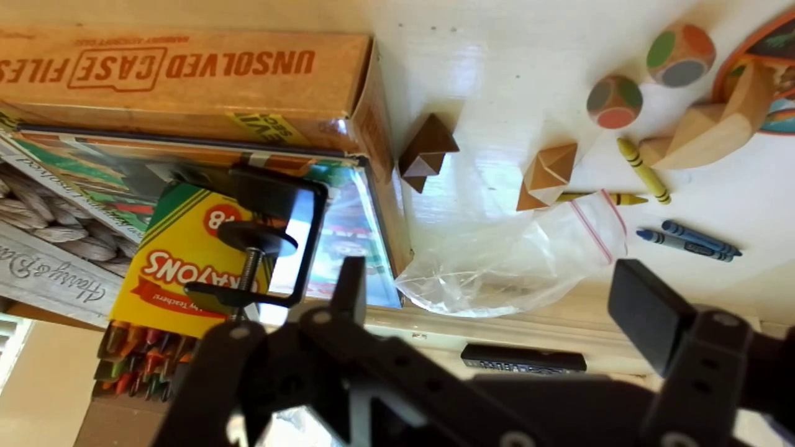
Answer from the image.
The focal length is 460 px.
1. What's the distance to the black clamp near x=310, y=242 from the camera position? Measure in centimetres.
Somewhere near 24 centimetres.
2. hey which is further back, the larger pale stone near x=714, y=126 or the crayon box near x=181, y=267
The more distant is the crayon box.
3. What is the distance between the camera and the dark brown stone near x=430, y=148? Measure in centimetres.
The camera is 28 centimetres from the dark brown stone near x=430, y=148.
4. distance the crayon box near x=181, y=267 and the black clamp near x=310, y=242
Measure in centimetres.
Straight line: 8 centimetres.
